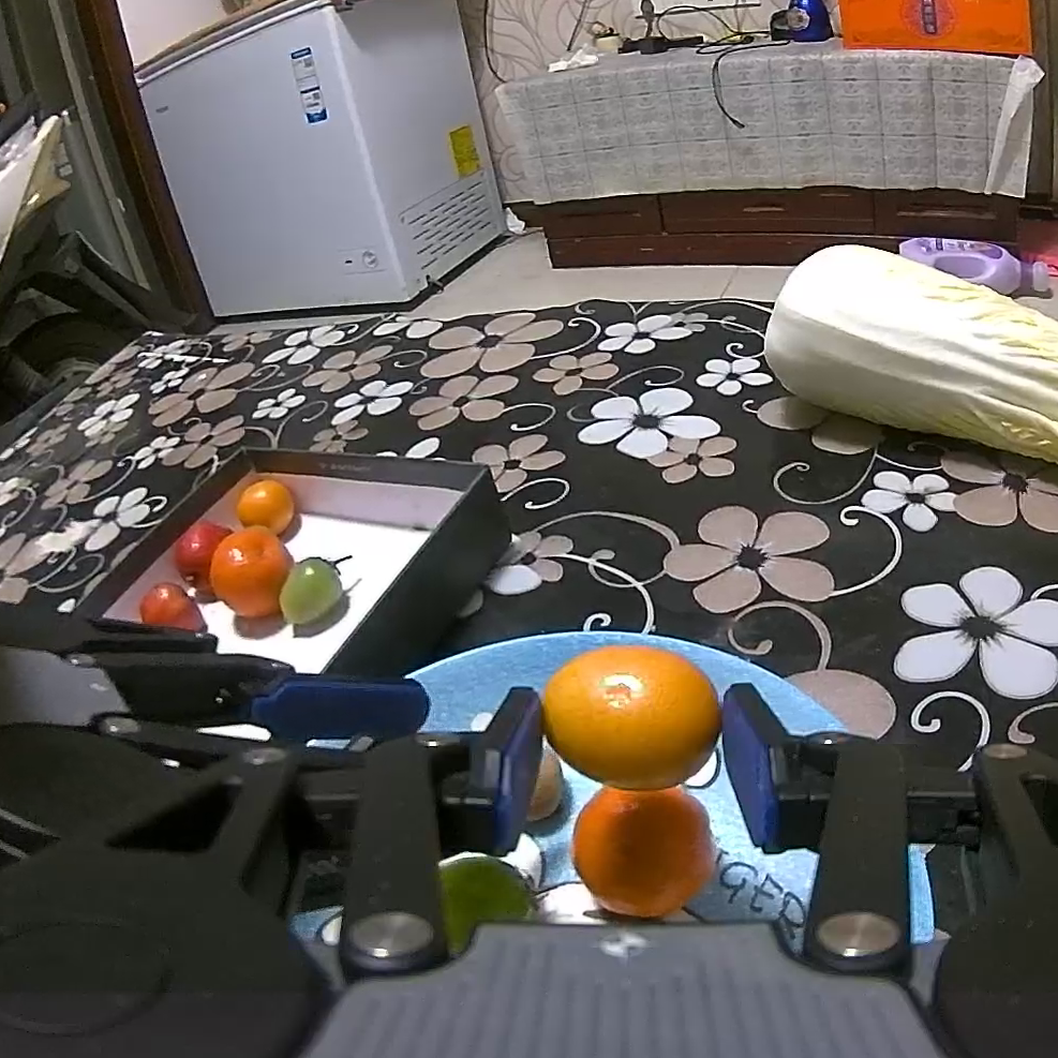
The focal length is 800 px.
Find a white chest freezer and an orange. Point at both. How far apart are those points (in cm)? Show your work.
White chest freezer: at (319, 135), depth ≈ 169.4 cm
Orange: at (635, 715), depth ≈ 14.3 cm
Offset across the image ≈ 121.7 cm
Depth offset = 169.4 − 14.3 = 155.1 cm
Total distance = √(offset across the image² + depth offset²) = √(121.7² + 155.1²) = 197.1 cm
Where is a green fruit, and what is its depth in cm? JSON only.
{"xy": [313, 590], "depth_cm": 32.9}
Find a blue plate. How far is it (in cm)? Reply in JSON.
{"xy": [754, 884], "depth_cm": 21.0}
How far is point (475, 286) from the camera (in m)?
2.00
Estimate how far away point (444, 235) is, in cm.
202.8
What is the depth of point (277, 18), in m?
1.50
